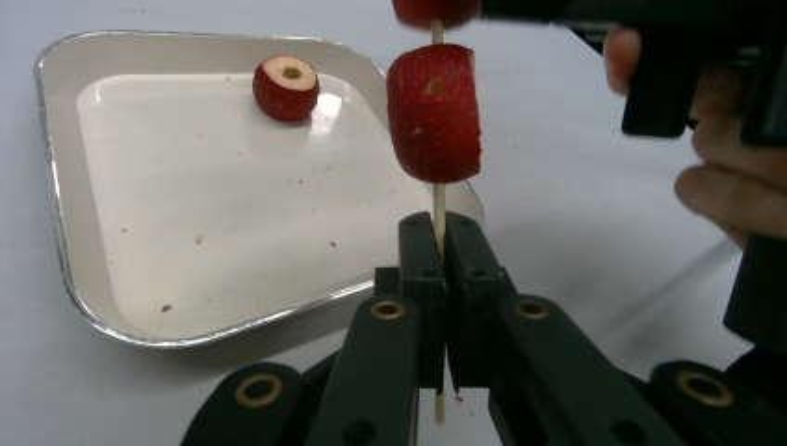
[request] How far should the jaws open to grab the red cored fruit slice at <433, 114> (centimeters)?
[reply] 1.8 centimeters
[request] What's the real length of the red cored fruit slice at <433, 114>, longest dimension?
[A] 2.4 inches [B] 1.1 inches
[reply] B
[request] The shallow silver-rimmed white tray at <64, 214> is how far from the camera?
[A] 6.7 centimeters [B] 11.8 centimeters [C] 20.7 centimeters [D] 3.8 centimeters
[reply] B
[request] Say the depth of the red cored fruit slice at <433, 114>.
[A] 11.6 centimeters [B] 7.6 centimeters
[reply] B
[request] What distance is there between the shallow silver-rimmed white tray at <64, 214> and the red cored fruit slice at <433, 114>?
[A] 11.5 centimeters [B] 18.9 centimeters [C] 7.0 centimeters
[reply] A
